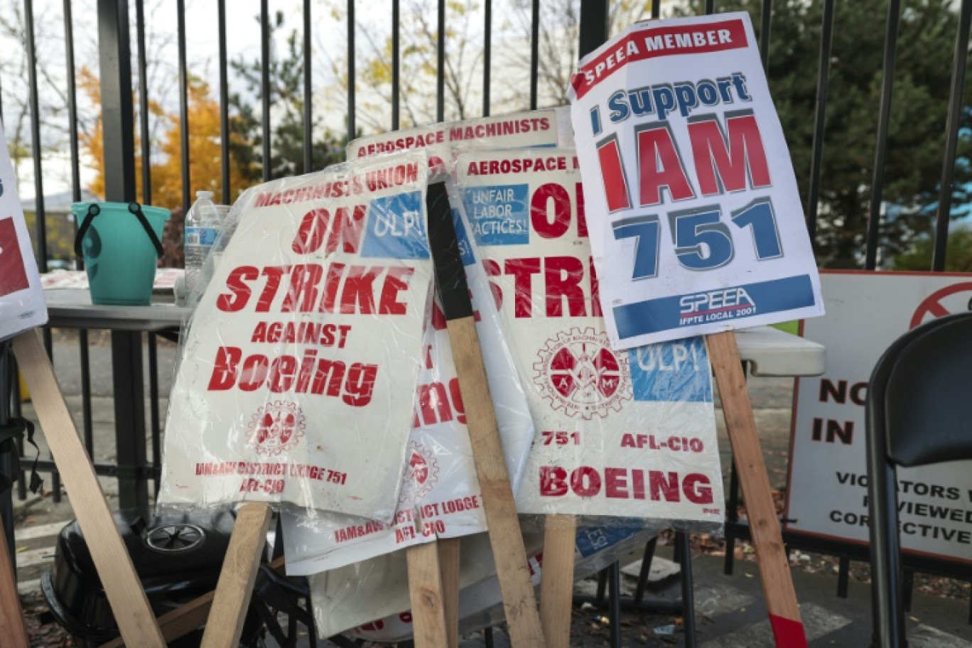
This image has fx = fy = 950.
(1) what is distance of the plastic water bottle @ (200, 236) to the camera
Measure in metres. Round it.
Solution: 1.8 metres
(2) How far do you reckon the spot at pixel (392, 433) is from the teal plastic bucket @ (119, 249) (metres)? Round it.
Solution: 0.7 metres
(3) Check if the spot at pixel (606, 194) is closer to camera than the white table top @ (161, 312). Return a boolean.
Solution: true
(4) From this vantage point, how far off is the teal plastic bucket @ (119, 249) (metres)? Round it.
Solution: 1.9 metres
